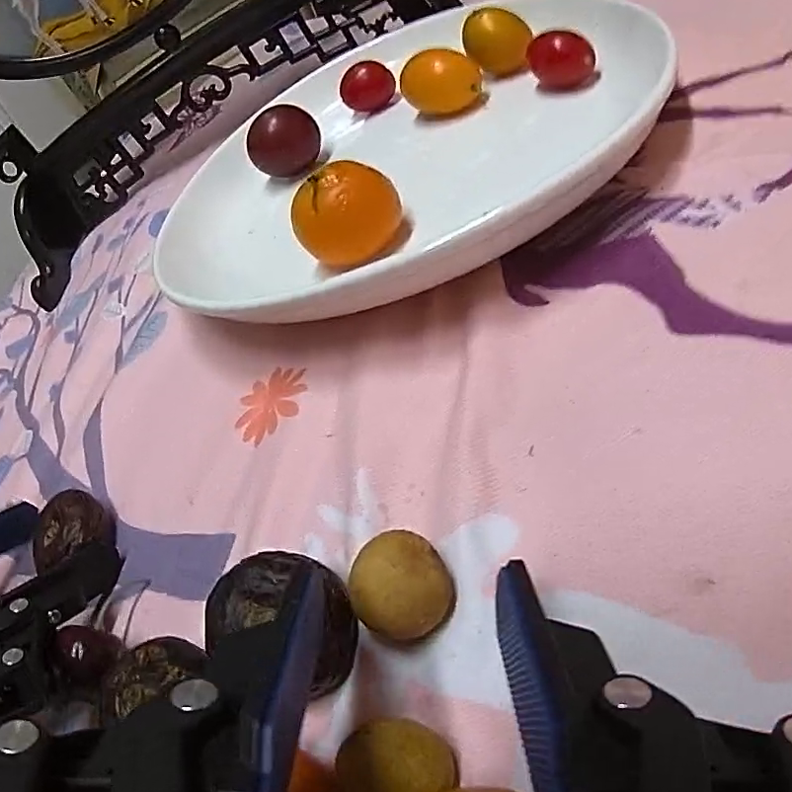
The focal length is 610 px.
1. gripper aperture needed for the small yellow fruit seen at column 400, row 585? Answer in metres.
0.026 metres
